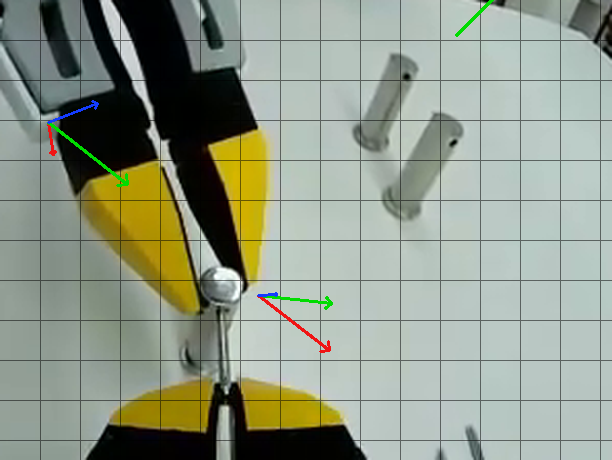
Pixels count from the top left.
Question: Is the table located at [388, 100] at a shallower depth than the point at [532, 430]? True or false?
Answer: false

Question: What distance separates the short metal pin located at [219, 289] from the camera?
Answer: 0.125 metres

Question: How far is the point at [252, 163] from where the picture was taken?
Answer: 0.132 metres

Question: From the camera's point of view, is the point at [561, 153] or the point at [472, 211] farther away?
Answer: the point at [561, 153]

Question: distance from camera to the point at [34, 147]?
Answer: 0.213 metres

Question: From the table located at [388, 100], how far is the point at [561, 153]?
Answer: 0.236 metres

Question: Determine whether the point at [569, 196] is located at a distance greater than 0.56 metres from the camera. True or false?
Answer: false

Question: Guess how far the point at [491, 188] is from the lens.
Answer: 0.304 metres

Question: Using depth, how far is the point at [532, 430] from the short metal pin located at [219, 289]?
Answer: 0.189 metres

